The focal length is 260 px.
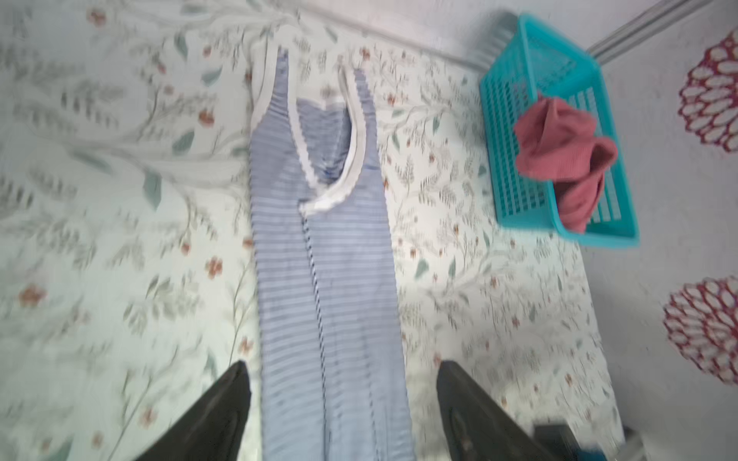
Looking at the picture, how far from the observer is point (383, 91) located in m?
0.39

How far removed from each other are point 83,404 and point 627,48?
37.91 inches

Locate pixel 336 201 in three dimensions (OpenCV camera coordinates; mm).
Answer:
(-16, -31, 323)

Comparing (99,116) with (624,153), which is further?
(624,153)

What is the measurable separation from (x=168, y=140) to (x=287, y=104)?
135mm

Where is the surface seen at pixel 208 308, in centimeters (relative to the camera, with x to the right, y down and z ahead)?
(-13.3, 7.2, 24.7)

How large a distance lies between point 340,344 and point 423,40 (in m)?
0.48

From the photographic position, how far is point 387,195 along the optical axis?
35.9 centimetres

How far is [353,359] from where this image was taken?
297 millimetres

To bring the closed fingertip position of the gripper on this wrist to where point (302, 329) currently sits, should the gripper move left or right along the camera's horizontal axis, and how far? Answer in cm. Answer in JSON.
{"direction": "left", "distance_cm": 4.9}

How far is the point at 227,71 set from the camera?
0.964 ft

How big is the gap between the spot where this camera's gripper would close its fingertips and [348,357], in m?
0.22

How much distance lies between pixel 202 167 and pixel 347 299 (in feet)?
0.68

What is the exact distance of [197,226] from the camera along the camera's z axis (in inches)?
10.02

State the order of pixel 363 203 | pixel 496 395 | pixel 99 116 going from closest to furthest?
pixel 99 116 → pixel 363 203 → pixel 496 395

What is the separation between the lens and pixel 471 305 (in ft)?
1.28

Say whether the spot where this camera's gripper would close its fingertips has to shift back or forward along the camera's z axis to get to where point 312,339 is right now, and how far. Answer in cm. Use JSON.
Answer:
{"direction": "forward", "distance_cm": 18.8}

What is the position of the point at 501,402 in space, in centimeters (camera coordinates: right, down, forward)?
(22.8, 24.3, 38.4)

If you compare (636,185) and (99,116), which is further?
(636,185)

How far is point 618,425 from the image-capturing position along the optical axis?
50.3 centimetres

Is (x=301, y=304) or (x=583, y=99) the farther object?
(x=583, y=99)

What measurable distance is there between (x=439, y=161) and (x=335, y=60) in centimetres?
21.1

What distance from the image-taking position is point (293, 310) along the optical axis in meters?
0.28

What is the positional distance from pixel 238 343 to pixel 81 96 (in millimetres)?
255

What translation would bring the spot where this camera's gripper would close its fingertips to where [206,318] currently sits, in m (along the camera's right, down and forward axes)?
(-0.134, 0.029, 0.151)

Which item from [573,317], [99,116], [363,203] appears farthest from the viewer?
[573,317]

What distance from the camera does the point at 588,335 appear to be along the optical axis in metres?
0.51
